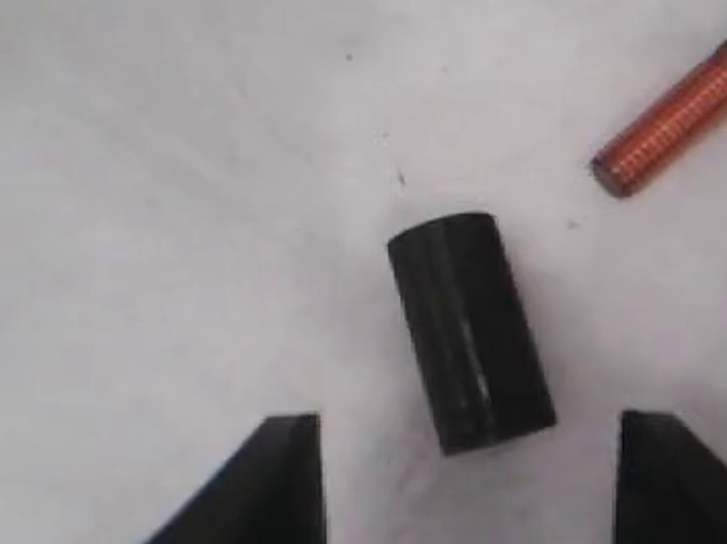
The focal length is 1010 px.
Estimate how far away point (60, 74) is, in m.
0.180
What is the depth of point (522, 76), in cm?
18.4
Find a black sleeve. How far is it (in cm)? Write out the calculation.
Pixel: (473, 329)
Edge pixels: (438, 218), (500, 441)
Size in the image = √((500 - 438)² + (441 - 218)²) = 231 px
True size ≈ 3.6 cm
Depth = focal length × true size / size in the image = 1010 × 3.6 / 231 = 15.7 cm
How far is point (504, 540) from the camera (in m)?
0.163
